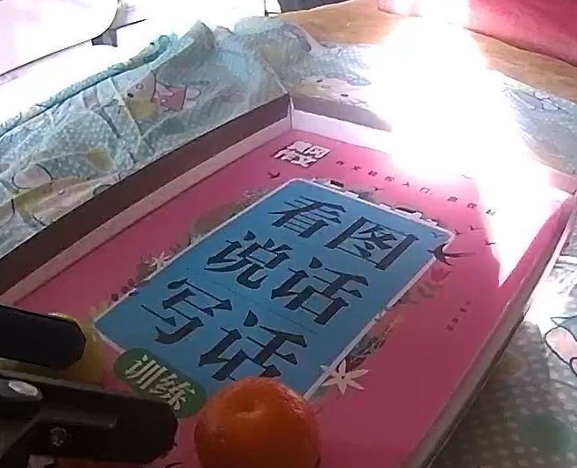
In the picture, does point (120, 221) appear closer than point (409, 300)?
No

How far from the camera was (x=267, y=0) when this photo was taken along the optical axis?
164.5cm

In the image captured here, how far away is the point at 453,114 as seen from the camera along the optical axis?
44.2 centimetres

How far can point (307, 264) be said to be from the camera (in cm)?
27.2

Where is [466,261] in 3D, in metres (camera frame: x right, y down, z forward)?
(0.092, 0.013, 0.268)

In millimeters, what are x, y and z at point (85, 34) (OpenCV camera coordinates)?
(-493, -506, 1199)

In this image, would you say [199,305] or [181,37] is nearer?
[199,305]

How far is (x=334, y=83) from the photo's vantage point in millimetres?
508

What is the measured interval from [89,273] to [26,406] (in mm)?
191

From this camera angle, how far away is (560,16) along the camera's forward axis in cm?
65.5

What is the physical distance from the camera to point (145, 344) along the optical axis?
234 millimetres

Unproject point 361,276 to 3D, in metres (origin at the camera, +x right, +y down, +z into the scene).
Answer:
(0.036, 0.021, 0.262)

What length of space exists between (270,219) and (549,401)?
17.9cm

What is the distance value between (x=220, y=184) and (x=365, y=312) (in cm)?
14.8

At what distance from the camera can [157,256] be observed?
0.287m

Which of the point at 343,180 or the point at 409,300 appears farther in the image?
the point at 343,180

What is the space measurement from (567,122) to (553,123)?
1.7 cm

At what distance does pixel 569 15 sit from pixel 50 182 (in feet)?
2.258

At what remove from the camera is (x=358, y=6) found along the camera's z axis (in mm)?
904

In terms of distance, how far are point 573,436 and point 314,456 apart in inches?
4.30

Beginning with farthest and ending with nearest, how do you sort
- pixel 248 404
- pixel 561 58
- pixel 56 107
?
pixel 561 58 → pixel 56 107 → pixel 248 404

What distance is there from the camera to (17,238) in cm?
31.5

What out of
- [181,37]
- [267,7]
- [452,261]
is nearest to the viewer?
[452,261]
